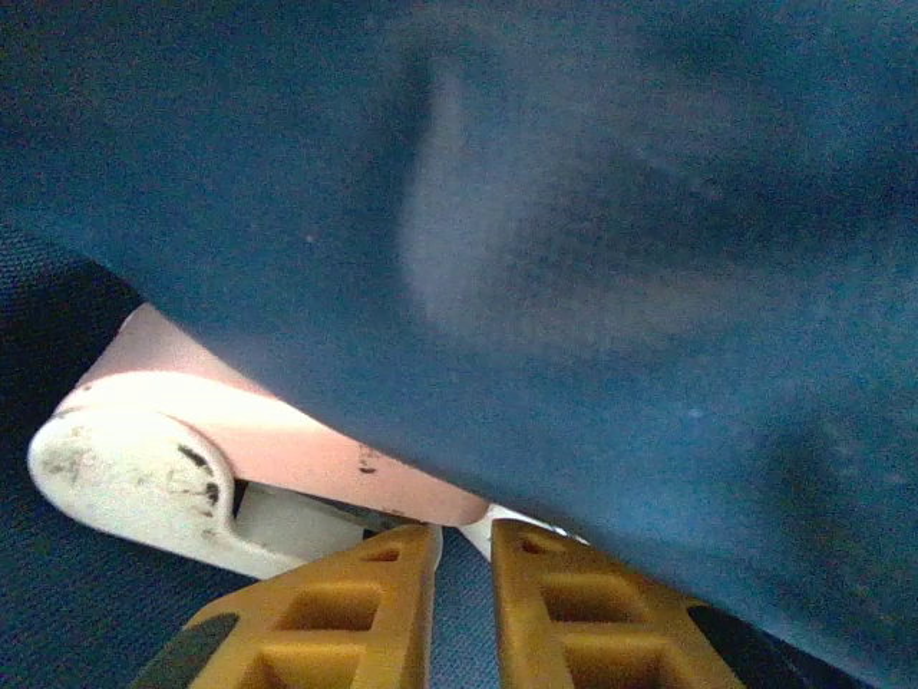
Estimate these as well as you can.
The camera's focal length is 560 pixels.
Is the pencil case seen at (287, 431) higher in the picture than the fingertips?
Yes
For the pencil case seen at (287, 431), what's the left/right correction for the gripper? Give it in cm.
Left 3.0 centimeters
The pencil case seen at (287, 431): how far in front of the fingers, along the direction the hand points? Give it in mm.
About 9 millimeters
